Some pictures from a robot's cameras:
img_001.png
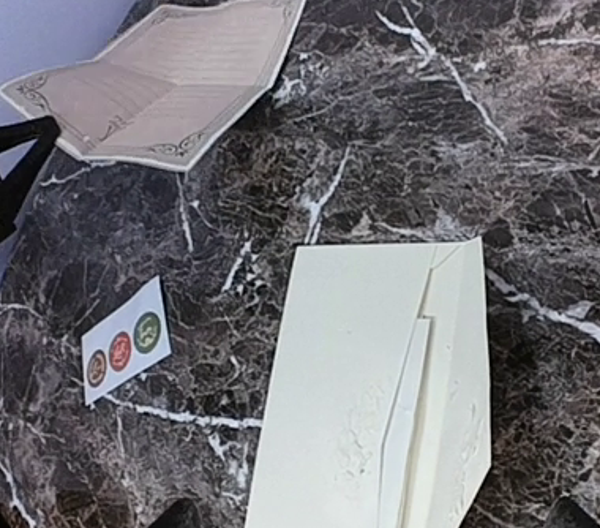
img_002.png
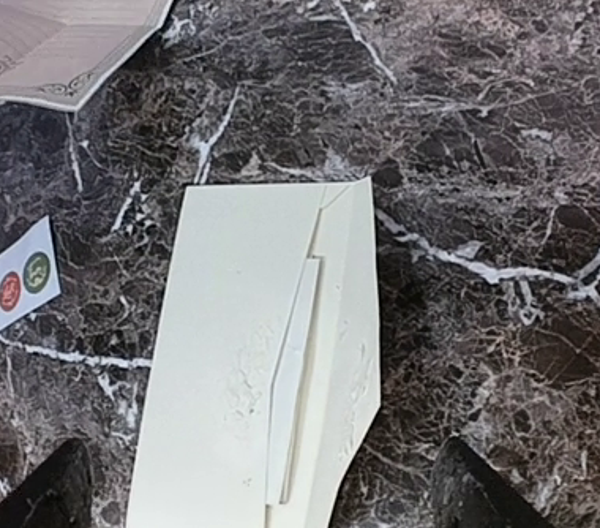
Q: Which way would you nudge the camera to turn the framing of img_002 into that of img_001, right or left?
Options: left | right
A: left
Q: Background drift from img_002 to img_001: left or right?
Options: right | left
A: right
